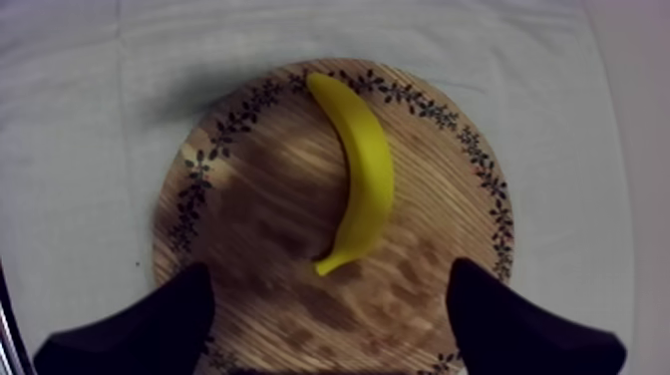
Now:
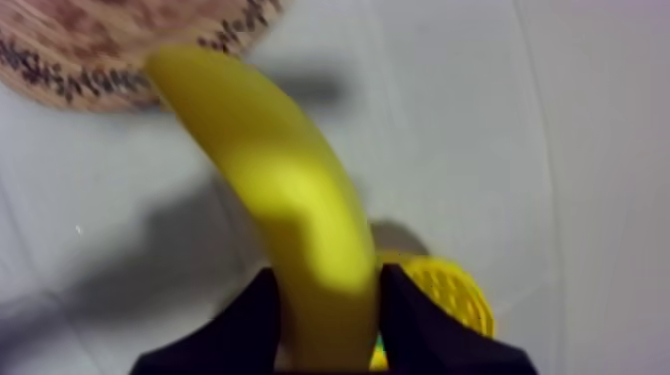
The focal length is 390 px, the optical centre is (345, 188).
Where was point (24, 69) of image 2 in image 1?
out of view
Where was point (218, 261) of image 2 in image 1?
out of view
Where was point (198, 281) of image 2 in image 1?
out of view
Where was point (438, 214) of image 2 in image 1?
out of view
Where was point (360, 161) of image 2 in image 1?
out of view
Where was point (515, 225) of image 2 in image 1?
out of view
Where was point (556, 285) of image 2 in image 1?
out of view
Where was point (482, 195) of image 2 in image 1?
out of view
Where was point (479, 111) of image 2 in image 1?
out of view
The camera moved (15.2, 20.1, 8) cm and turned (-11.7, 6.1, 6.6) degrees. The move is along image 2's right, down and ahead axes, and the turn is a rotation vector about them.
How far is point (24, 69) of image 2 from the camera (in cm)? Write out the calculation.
In image 1: out of view, so can't triangulate
Depth by eye ≈ 20.7 cm
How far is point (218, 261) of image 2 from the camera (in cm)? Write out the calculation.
In image 1: out of view, so can't triangulate
Depth by eye ≈ 29.4 cm
